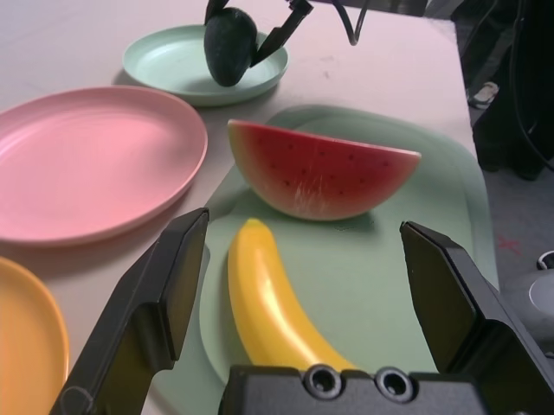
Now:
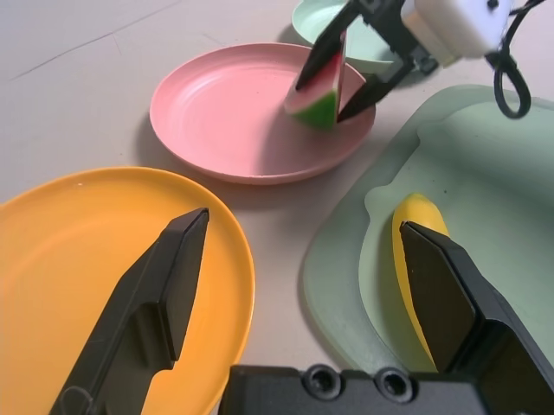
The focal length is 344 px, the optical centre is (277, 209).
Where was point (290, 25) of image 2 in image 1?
[122, 69]
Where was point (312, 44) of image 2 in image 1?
[147, 87]
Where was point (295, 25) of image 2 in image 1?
[128, 68]
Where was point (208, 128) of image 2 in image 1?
[27, 187]
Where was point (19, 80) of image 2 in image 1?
out of view
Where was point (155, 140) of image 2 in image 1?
out of view
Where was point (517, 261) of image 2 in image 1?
[356, 265]
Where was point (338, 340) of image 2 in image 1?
[187, 398]
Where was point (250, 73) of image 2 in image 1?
[79, 121]
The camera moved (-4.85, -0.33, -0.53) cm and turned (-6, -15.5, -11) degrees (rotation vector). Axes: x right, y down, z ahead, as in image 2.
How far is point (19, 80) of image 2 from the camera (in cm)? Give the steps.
Same point in image 1: out of view, so can't triangulate
Depth ≈ 37.6 cm
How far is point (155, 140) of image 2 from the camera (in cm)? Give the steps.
Same point in image 1: out of view, so can't triangulate
Depth ≈ 31.5 cm
